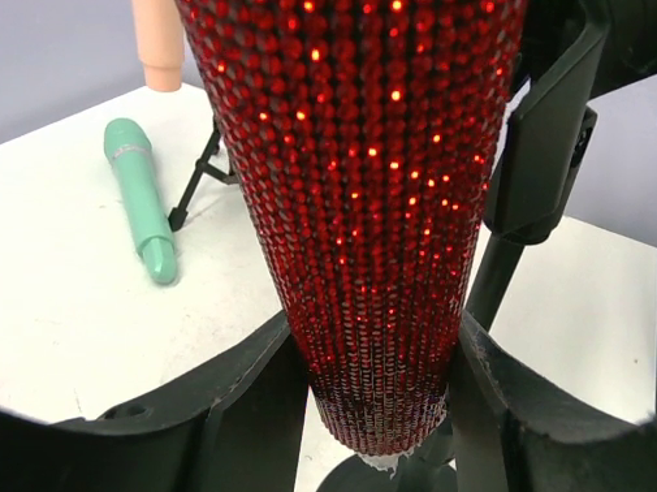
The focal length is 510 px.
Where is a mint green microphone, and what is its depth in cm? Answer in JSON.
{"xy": [128, 147], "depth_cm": 51.5}
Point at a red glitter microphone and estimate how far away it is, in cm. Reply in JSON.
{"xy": [355, 57], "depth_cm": 5.3}
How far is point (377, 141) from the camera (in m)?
0.061
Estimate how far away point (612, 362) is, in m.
0.439
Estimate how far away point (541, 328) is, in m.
0.458
